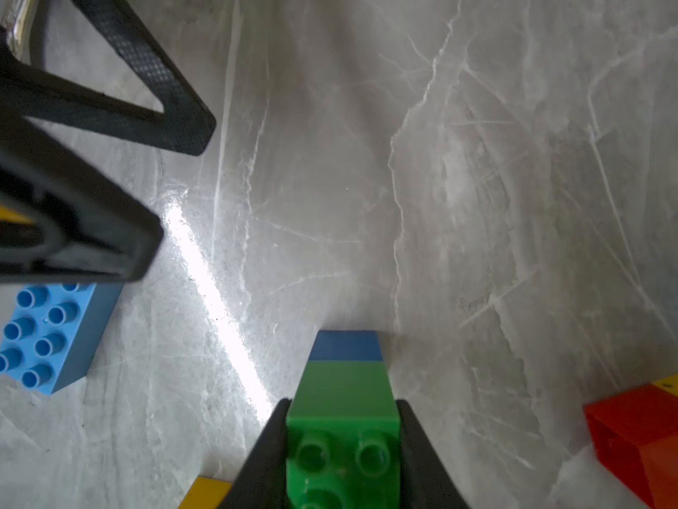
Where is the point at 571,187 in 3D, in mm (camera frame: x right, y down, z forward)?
(122, -33, 148)

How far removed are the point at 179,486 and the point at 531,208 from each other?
241mm

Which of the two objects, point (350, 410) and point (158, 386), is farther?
point (158, 386)

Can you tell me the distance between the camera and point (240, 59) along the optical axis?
0.15 metres

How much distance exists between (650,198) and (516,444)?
0.14 metres

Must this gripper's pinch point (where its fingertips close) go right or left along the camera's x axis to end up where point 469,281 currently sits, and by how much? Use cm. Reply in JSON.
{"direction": "right", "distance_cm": 6.8}

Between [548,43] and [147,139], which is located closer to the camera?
[147,139]

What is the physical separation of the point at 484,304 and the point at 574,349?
5.4cm

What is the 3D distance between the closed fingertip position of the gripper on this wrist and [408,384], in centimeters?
7.3

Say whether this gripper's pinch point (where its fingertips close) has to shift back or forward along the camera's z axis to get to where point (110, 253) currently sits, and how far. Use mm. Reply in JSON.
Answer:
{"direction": "back", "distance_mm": 44}

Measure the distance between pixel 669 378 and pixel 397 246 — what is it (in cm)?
16.1

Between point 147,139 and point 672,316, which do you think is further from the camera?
point 672,316

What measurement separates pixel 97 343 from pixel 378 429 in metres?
0.16

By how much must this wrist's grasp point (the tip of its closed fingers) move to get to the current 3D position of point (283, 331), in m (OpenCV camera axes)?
(-0.032, -0.011, 0.061)

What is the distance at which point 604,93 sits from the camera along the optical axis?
0.14m

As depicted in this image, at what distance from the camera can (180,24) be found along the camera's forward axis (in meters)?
0.15

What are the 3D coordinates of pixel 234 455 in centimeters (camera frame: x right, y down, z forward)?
(-5.8, 10.5, 16.1)

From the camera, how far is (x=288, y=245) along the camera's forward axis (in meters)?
0.15

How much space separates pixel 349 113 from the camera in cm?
14.9

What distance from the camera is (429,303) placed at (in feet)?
0.50

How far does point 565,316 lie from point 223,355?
0.19m

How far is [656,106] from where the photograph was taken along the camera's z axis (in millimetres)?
145

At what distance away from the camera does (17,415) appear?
16.4 cm

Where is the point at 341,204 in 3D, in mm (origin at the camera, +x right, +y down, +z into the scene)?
(2, -25, 152)

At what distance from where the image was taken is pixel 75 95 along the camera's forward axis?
3.53 inches
